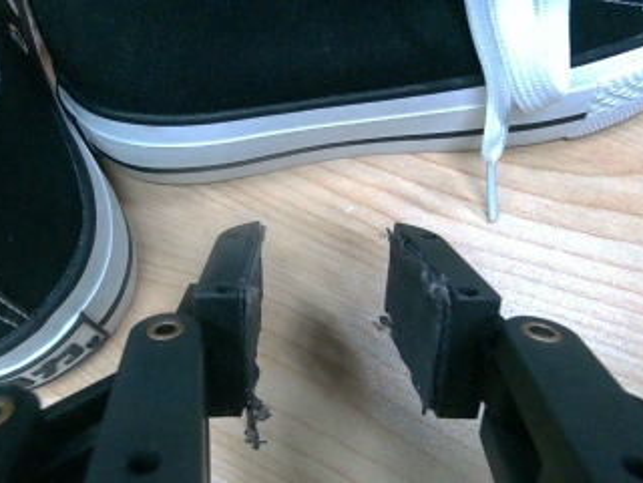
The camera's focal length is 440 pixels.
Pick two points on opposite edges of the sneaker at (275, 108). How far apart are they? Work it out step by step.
Physical span ≈ 18.9 cm
Edge pixels: (69, 108), (641, 108)
Span in pixels = 641 − 69 = 572 px
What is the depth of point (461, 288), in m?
0.07
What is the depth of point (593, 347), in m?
0.12
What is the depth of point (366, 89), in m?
0.12
